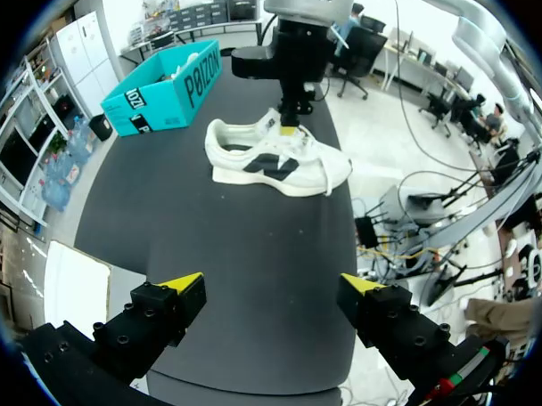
Q1. I'd like to know the distance between the teal shoebox at (x=165, y=89) and point (x=130, y=318). Don't use digits.
A1. forty-seven centimetres

Q2. Which one's nearer, the teal shoebox at (x=165, y=89) or point (x=130, y=318)?
A2. point (x=130, y=318)

Q3. Which is closer to where the photo was taken from, point (x=349, y=103) or point (x=239, y=157)?
A3. point (x=239, y=157)

Q4. Let me check the distance from point (x=135, y=198) to point (x=239, y=157). Don't use digits.
A4. twenty-seven centimetres

